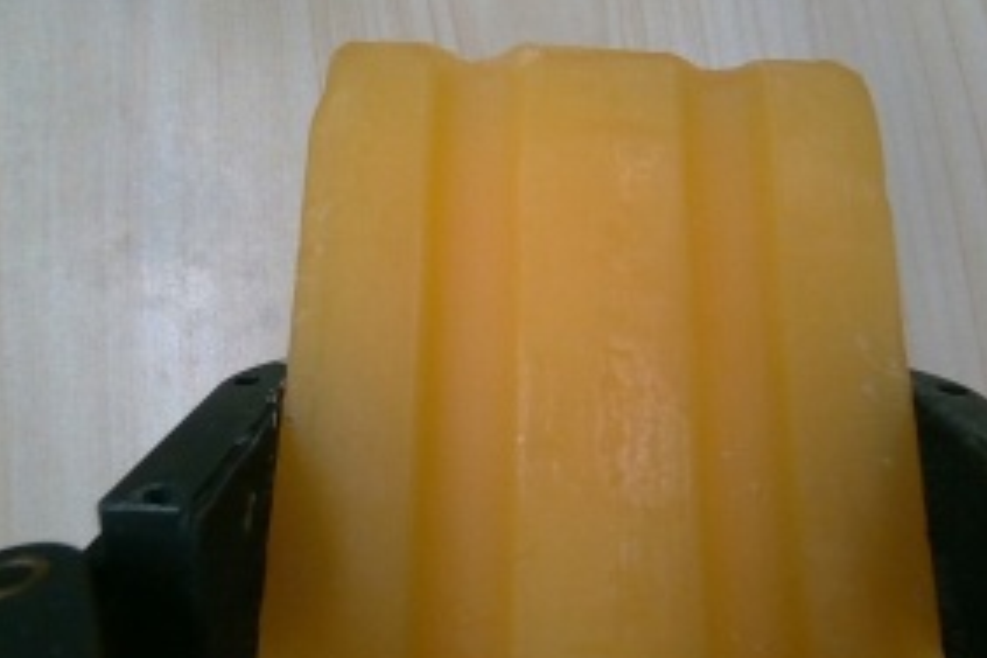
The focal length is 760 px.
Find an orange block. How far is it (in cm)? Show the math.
Location: (600, 547)
Endpoints: (288, 406), (908, 406)
Size in pixels = 908 - 288 = 620 px
True size ≈ 6.6 cm
Depth = focal length × true size / size in pixels = 760 × 6.6 / 620 = 8.1 cm
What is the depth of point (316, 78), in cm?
19.7
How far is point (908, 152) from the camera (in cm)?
19.8
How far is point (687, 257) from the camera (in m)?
0.083
